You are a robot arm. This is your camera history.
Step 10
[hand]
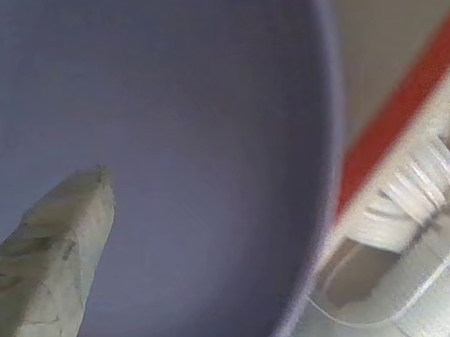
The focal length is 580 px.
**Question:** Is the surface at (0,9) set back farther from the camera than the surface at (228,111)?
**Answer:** Yes

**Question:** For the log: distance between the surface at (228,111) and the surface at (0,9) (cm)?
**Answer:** Approx. 12.1 centimeters

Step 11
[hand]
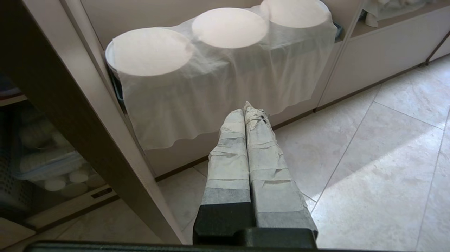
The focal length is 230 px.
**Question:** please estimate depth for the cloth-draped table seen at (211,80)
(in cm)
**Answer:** Approx. 69.0 centimeters

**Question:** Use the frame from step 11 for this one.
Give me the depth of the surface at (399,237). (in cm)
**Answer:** Approx. 80.3 centimeters

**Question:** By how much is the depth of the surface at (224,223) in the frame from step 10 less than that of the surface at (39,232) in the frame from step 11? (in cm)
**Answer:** 65.9 centimeters

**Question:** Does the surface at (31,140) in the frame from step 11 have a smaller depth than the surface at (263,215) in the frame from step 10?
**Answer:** No

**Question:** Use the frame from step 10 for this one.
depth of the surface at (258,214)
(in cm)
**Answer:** Approx. 16.4 centimeters

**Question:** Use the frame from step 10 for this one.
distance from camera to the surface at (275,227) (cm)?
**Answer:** Approx. 15.8 centimeters

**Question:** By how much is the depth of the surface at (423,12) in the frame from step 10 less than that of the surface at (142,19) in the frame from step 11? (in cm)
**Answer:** 68.9 centimeters

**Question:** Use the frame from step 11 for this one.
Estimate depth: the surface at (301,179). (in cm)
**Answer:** Approx. 96.3 centimeters

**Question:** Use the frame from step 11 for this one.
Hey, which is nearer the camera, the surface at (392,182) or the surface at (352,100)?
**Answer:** The surface at (392,182)

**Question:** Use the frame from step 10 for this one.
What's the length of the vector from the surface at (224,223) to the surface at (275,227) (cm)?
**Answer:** Approx. 2.1 centimeters

